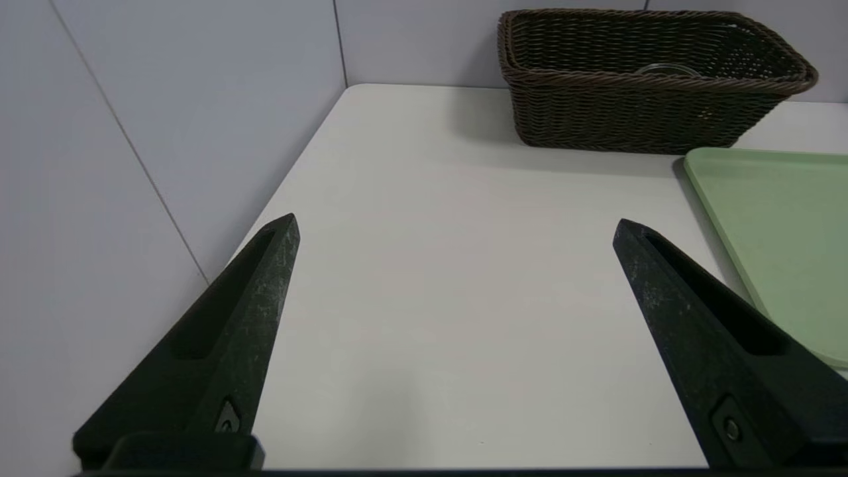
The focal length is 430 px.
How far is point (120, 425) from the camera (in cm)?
6.2
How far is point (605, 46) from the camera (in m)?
0.542
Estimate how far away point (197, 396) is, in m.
0.066
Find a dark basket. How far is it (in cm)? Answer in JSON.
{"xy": [572, 52], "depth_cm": 55.1}
